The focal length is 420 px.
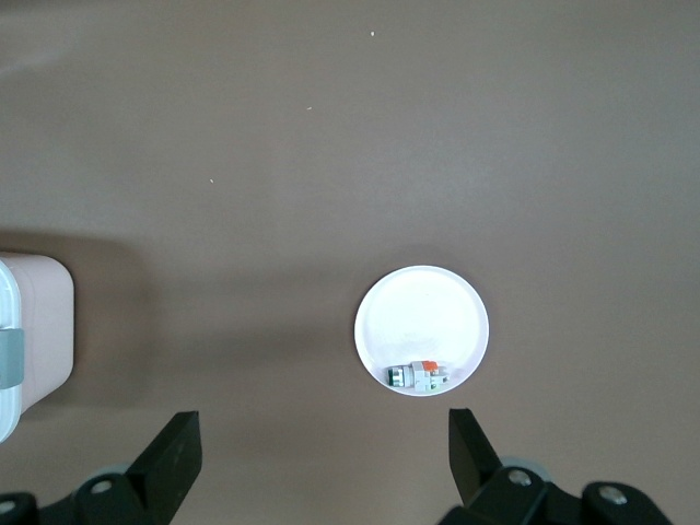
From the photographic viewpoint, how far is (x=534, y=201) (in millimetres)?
579

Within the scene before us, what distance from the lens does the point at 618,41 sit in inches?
21.86

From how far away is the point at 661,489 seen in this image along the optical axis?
2.015 ft

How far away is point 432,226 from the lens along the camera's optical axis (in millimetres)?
585

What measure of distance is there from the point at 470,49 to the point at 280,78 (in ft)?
0.845

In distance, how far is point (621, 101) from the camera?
563mm

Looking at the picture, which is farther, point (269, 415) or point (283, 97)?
point (269, 415)

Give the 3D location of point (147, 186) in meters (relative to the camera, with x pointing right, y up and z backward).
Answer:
(-0.287, 0.109, -0.588)

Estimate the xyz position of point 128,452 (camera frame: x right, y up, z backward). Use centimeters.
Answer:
(-33.5, -28.1, -62.6)

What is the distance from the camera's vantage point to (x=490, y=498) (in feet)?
0.320

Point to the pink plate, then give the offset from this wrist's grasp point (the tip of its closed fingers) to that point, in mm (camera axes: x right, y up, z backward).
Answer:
(421,307), offset (107, -1, -430)

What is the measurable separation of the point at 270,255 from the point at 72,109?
33.9 cm

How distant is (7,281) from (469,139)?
1.897ft

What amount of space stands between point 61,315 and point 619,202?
772 mm

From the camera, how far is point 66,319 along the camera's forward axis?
1.895 ft

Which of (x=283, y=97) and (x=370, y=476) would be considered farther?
(x=370, y=476)

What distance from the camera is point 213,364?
61.2 centimetres

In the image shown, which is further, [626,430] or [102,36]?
[626,430]
